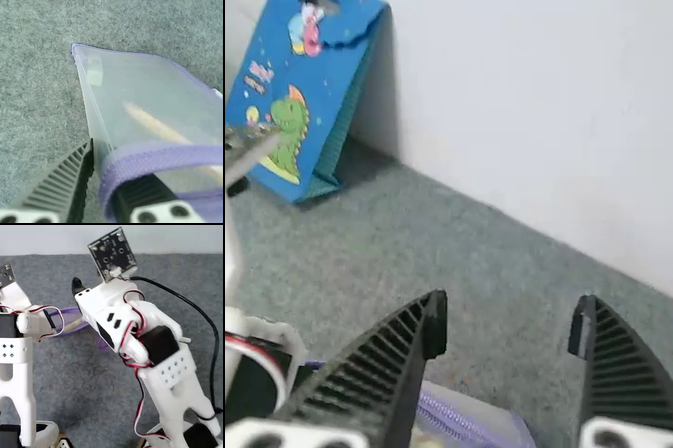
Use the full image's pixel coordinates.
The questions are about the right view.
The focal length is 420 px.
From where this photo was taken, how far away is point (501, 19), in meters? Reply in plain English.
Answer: The depth of point (501, 19) is 0.421 m.
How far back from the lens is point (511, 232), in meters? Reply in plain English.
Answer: By my estimate, point (511, 232) is 0.546 m from the camera.
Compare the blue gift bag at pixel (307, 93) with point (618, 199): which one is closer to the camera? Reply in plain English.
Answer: For the blue gift bag at pixel (307, 93) versus point (618, 199), closer to the camera is point (618, 199).
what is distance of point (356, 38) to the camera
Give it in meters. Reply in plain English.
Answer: The camera's distance to point (356, 38) comes out to 0.530 m.
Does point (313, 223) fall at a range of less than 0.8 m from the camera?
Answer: Yes.
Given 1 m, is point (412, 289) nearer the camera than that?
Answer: Yes.
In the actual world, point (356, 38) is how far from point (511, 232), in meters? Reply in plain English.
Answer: A string stretched from point (356, 38) to point (511, 232) would measure 0.308 m.
